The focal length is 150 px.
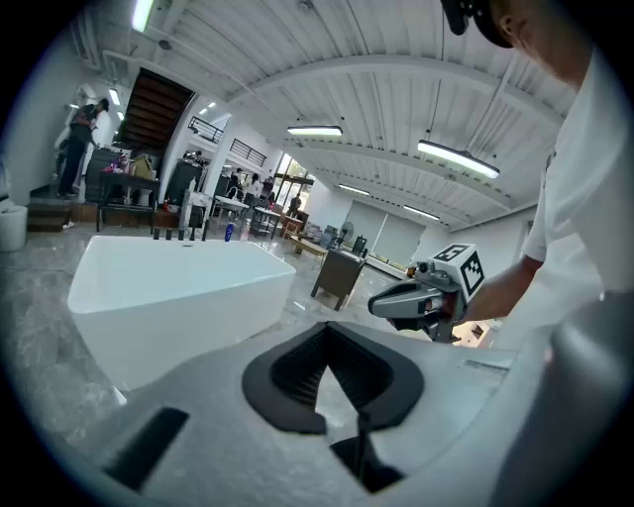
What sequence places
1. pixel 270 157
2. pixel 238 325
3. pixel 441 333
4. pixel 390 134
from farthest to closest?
pixel 270 157 → pixel 390 134 → pixel 238 325 → pixel 441 333

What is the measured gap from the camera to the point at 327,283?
2112 mm

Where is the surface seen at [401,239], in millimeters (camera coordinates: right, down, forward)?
(2742, -398, 4731)

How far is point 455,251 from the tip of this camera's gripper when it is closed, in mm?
248

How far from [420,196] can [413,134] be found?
2693 mm

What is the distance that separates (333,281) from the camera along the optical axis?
81.66 inches

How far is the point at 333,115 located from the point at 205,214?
117.84 inches

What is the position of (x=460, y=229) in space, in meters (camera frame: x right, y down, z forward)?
(4.599, -0.715, 3.882)

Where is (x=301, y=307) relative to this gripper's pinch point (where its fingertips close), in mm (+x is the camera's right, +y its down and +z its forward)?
(-258, 689, 1772)

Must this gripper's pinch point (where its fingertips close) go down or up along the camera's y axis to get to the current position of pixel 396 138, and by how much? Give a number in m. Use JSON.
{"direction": "up", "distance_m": 1.993}

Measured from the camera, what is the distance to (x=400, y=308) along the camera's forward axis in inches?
7.41

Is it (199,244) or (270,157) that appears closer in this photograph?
(199,244)

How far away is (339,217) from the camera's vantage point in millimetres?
5243

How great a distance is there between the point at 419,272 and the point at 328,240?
16.706 ft

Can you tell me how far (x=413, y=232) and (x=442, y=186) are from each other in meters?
2.041

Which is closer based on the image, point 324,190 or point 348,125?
point 348,125

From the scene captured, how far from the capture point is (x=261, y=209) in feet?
13.124

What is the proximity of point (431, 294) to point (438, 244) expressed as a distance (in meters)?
5.690

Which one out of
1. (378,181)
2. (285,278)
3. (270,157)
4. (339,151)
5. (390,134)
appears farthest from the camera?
(270,157)

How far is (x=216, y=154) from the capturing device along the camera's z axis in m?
2.463

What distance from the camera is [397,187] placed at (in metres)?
4.130

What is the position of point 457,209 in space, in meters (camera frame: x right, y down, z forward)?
(3.957, -1.205, 3.390)

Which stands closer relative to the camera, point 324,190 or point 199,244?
point 199,244

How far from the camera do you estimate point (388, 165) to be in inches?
123.22

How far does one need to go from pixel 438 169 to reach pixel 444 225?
297.7 centimetres

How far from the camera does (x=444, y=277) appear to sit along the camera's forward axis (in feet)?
0.632

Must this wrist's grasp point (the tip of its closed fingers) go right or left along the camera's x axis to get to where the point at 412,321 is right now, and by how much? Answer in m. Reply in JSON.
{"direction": "right", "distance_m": 0.153}
